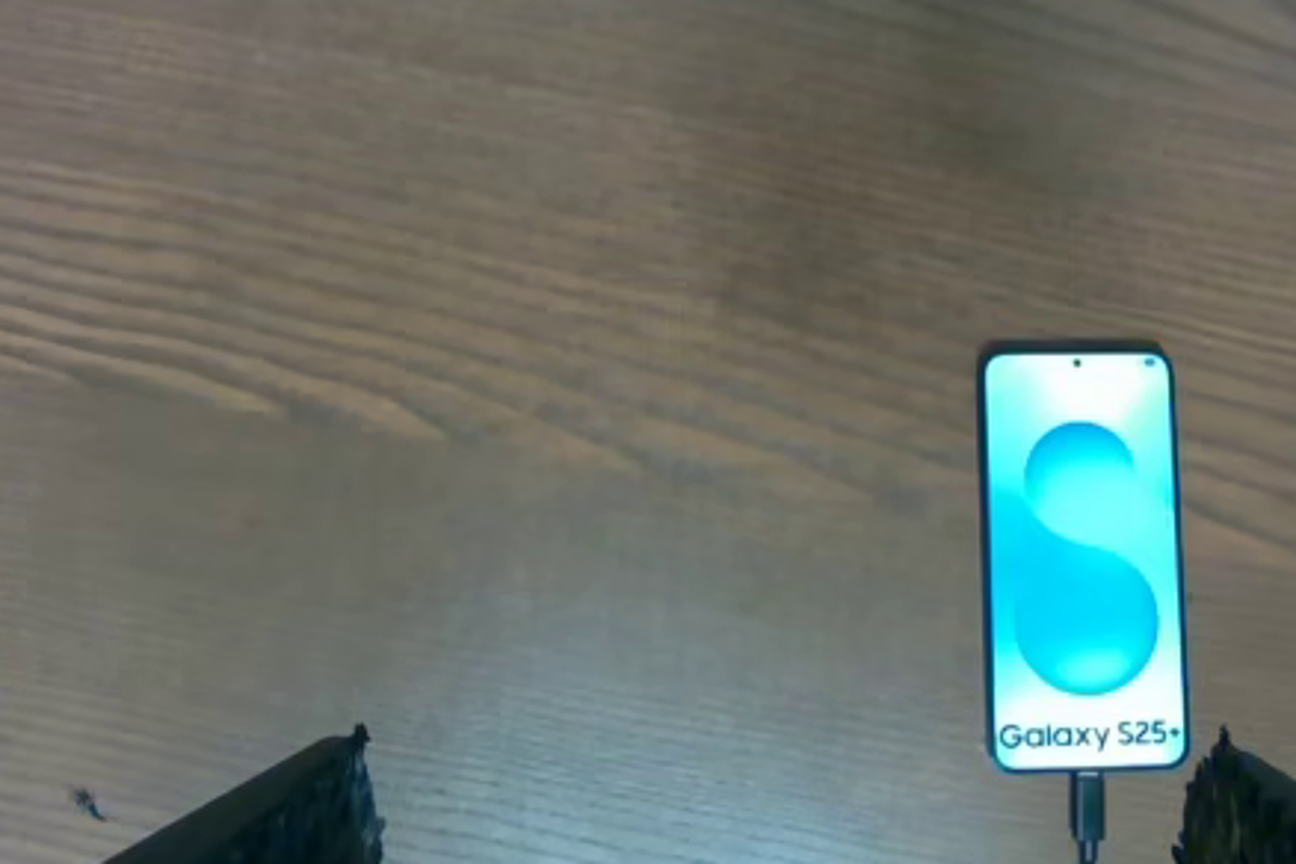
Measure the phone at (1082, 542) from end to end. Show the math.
Physical size ~ 15.9 cm
Edge pixels: (1076, 344), (1090, 767)
Size in pixels = sqrt((1090 - 1076)**2 + (767 - 344)**2) = 423 px
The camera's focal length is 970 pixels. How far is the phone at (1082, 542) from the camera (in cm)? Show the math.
Depth = focal length * physical size / size in pixels = 970 * 15.9 / 423 = 36.5 cm
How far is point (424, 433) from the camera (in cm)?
35.8
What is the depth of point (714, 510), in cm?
36.2
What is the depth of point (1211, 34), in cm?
39.4
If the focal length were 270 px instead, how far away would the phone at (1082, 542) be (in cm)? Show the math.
Depth = focal length * physical size / size in pixels = 270 * 15.9 / 423 = 10.1 cm
